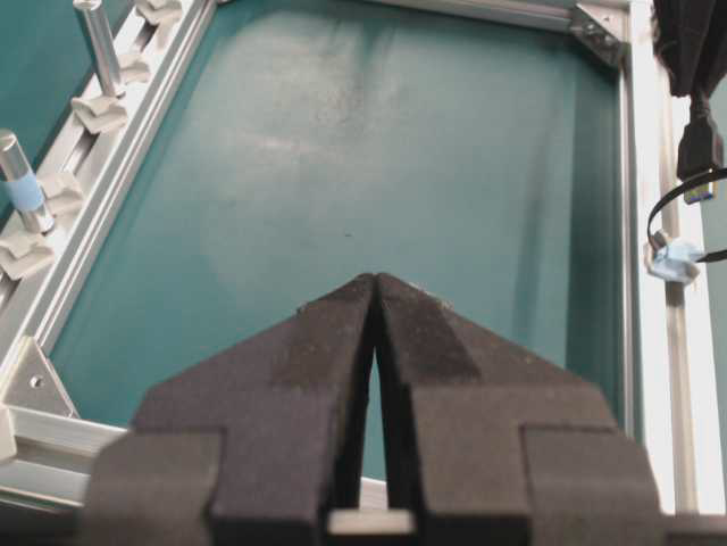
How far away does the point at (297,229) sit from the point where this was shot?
roughly 34.7 cm
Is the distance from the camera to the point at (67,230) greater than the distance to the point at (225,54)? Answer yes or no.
no
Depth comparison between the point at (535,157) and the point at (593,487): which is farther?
the point at (535,157)
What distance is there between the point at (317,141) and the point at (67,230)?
roughly 13.5 cm
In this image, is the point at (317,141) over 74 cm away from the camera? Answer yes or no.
no
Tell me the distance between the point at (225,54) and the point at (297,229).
roughly 13.0 cm
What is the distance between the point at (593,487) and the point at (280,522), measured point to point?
roughly 2.8 cm
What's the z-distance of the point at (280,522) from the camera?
roughly 6.2 cm
